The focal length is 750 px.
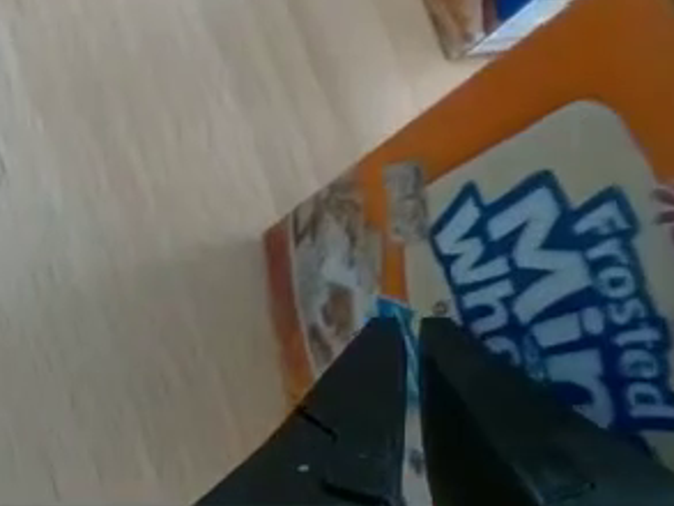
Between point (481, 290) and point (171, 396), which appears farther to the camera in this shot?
point (171, 396)

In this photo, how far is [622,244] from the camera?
0.076 meters

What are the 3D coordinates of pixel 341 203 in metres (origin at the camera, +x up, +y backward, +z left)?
(0.009, -0.129, -0.001)

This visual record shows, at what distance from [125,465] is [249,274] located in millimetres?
46

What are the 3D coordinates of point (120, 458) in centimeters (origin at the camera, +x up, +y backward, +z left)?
(-3.8, -14.2, 4.0)

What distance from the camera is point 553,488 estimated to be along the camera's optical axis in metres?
0.061

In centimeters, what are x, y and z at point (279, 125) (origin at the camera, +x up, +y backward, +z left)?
(3.0, -17.4, 1.3)

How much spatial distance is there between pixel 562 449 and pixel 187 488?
3.80 inches

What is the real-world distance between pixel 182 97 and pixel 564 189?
0.345 ft

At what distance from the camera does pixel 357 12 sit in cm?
19.3

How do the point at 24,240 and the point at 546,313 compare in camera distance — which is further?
the point at 24,240

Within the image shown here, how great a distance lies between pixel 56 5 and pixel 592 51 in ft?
0.398

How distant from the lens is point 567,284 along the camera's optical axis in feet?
0.273

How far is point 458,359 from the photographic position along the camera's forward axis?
8.9 centimetres

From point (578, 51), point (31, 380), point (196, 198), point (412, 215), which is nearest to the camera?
point (578, 51)

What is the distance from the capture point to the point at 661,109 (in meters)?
0.072

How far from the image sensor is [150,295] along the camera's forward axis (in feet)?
0.498

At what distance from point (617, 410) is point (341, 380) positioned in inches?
1.16

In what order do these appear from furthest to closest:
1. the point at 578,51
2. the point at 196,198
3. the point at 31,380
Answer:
the point at 196,198 → the point at 31,380 → the point at 578,51

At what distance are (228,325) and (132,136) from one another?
4.5cm

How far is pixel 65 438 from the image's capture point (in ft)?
0.455

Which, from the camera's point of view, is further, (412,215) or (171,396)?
(171,396)

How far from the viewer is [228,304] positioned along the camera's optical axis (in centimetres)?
15.9
